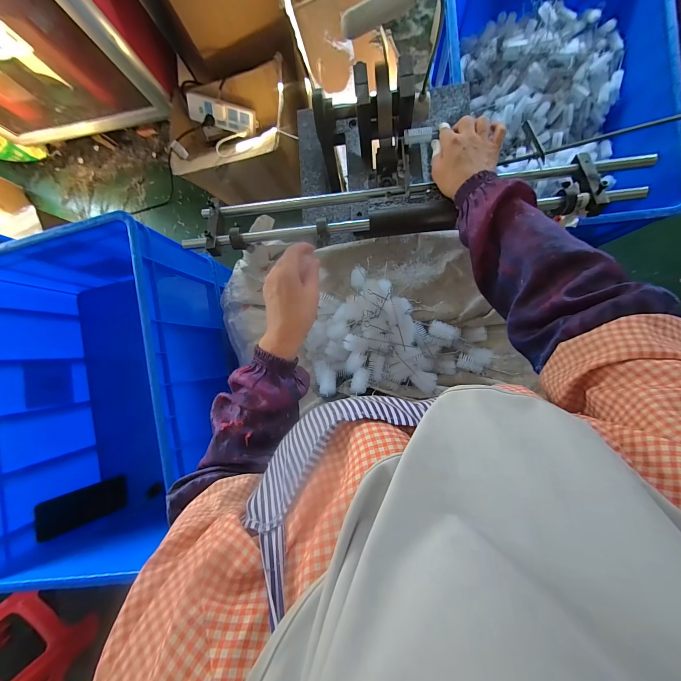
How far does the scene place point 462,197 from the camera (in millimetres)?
380

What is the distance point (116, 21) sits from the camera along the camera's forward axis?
0.851 meters

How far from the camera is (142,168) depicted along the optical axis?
1.363 metres

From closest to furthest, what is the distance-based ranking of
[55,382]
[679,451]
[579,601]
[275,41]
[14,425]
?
[579,601], [679,451], [14,425], [55,382], [275,41]

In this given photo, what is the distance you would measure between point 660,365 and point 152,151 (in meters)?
1.751

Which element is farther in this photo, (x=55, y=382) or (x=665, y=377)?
(x=55, y=382)

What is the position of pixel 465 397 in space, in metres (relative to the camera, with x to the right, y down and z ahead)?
(0.092, 0.042, 0.227)

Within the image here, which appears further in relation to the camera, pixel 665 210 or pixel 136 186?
pixel 136 186

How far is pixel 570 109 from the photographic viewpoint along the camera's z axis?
684 mm

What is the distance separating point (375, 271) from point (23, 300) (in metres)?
0.782

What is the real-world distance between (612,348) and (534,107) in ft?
2.337

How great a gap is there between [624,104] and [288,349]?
0.878m

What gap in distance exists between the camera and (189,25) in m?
0.906

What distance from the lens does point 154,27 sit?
1.022 metres

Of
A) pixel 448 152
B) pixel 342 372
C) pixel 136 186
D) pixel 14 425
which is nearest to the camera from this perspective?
pixel 448 152

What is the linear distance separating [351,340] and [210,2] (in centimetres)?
110.0

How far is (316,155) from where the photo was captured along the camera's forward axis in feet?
1.904

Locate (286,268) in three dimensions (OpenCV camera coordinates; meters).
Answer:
(-0.063, -0.084, 0.360)

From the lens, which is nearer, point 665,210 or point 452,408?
point 452,408

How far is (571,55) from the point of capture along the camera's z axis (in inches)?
25.31

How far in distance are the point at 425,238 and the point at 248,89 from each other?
929 mm

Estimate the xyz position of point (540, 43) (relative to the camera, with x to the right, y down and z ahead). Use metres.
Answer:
(0.421, -0.626, 0.649)

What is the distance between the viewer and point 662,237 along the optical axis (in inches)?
39.46
